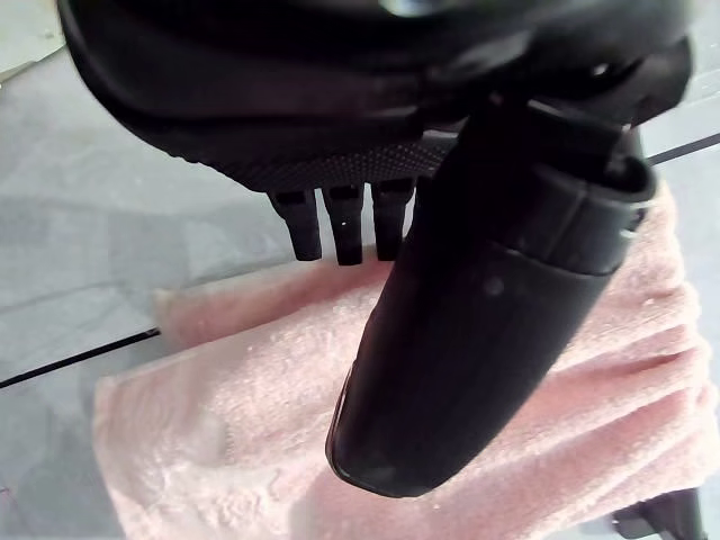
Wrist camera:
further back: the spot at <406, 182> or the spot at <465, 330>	the spot at <406, 182>
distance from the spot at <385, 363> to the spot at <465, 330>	0.018 m
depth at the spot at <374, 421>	0.069 m
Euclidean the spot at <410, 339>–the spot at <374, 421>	0.022 m
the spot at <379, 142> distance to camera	0.062 m
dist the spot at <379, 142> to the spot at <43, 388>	0.396 m
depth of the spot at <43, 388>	0.297 m
